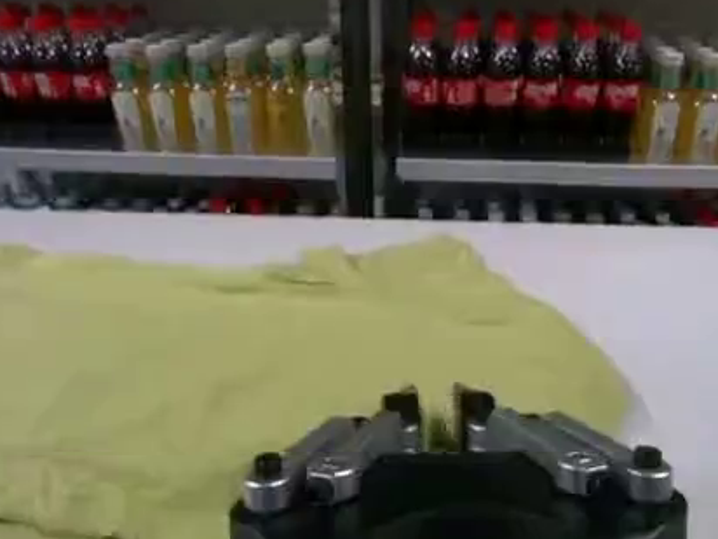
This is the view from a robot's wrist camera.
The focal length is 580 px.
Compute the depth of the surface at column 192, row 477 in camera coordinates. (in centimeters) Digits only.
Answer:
28.1
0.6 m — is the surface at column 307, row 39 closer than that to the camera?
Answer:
no
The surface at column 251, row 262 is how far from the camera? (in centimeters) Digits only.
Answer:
51.4
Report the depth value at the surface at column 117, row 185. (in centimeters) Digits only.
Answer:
141.6
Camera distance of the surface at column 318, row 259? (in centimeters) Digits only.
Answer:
49.1
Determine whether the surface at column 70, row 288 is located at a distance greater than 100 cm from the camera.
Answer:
no
